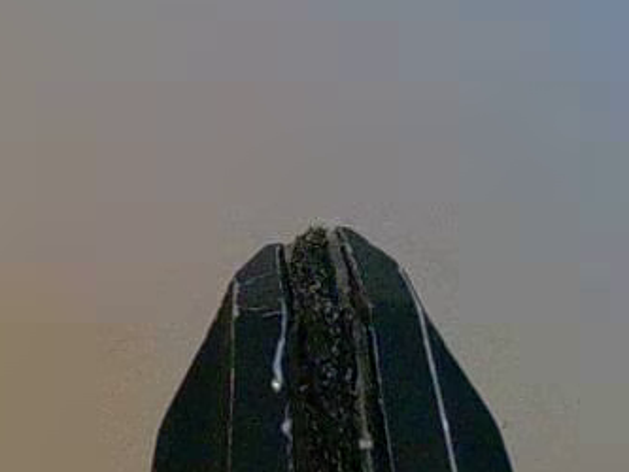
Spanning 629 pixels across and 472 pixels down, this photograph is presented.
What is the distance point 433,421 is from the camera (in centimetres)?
7.5

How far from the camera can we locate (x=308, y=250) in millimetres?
96

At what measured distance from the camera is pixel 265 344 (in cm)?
8.2

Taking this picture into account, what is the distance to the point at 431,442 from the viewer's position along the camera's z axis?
0.242 ft

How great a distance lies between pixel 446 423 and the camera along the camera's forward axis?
2.96 inches

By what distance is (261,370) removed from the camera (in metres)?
0.079

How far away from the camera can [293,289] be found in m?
0.089

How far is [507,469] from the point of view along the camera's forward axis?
7.5cm

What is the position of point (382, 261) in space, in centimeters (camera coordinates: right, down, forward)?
(0.8, 0.3, 9.4)

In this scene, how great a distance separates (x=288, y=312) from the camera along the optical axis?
8.6 centimetres
